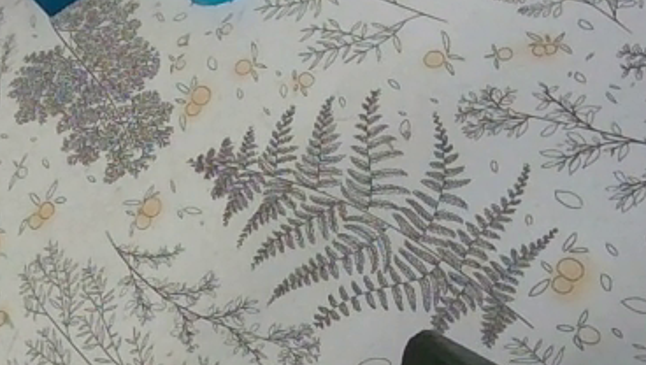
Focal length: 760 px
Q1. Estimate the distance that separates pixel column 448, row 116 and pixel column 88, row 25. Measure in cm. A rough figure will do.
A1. 21 cm

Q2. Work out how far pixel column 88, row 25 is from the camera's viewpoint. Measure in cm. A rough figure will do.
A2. 41 cm

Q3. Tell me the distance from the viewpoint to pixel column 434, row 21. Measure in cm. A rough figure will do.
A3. 35 cm

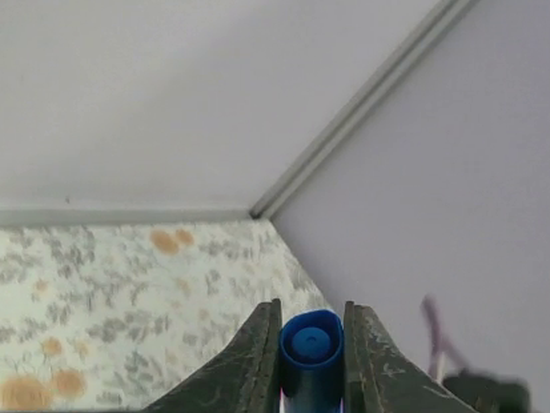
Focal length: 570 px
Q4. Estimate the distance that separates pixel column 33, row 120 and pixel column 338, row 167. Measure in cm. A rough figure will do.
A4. 48 cm

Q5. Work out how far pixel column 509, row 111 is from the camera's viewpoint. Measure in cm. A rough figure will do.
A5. 76 cm

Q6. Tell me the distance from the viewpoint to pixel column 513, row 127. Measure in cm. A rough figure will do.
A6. 75 cm

